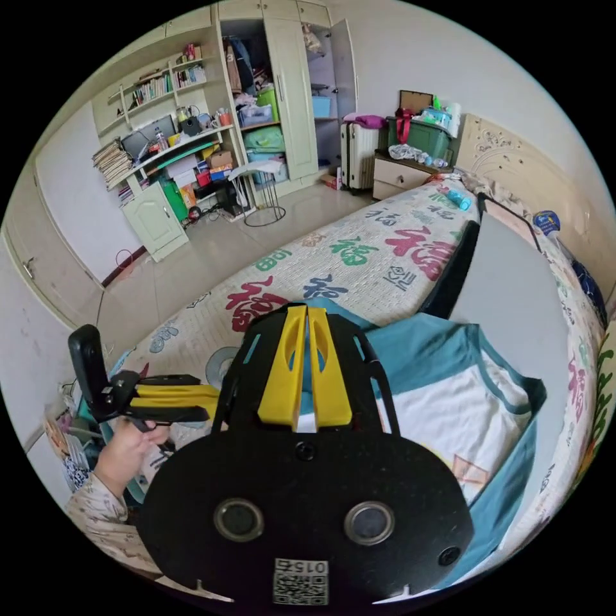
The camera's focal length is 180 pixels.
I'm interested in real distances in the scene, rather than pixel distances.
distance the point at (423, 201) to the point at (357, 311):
777 millimeters
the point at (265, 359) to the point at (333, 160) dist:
3169 millimeters
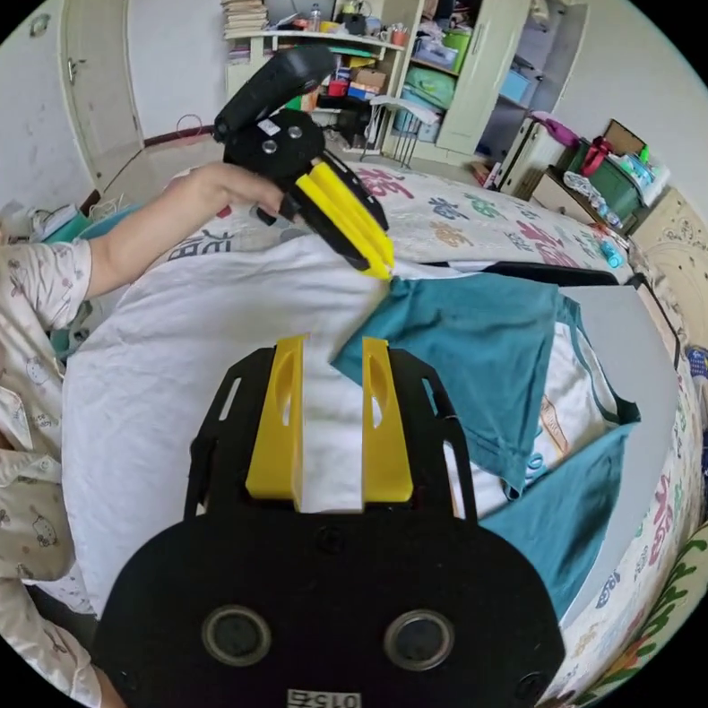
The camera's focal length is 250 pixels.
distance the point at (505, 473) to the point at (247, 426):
255 millimeters
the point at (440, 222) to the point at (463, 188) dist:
312 millimeters
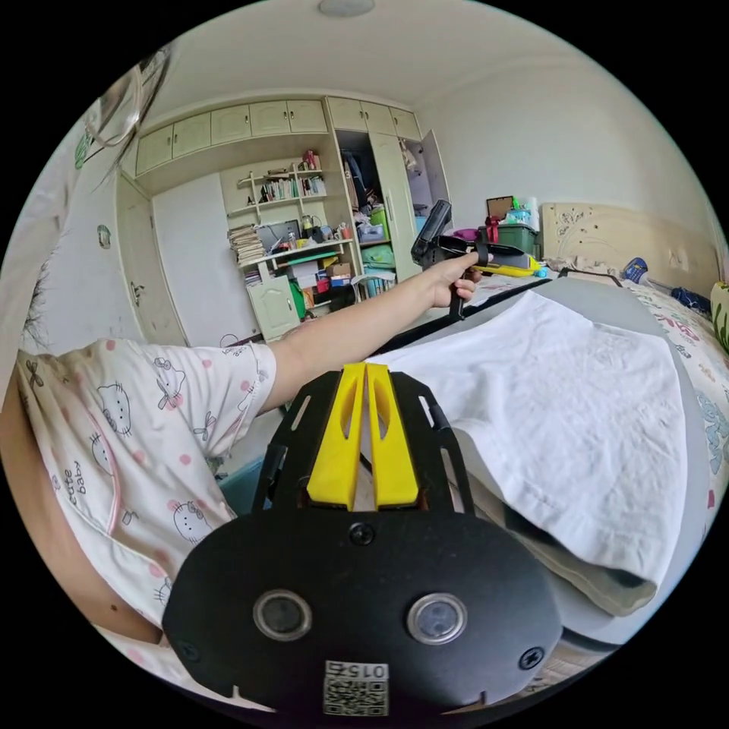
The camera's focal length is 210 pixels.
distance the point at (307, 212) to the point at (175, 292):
2078 millimeters
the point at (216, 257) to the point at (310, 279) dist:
1294 millimeters
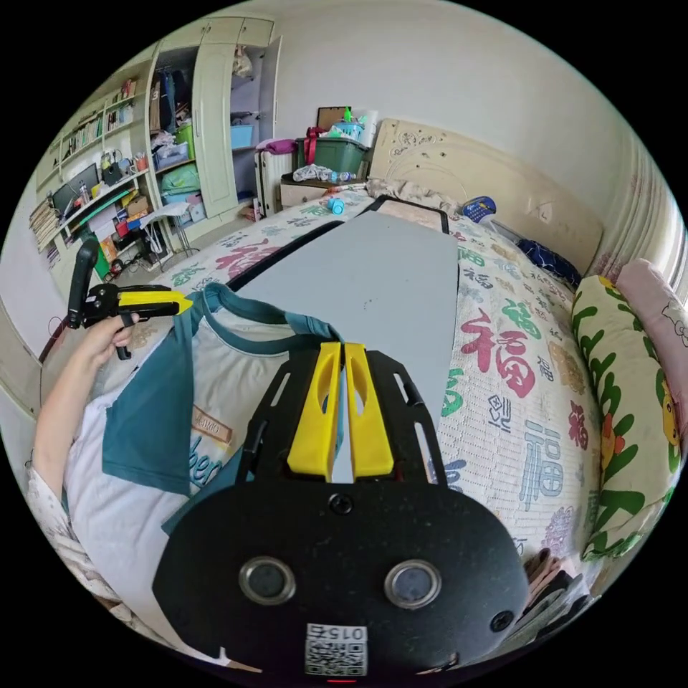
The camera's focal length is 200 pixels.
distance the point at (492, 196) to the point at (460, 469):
2064 millimeters
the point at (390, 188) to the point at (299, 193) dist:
793 millimeters
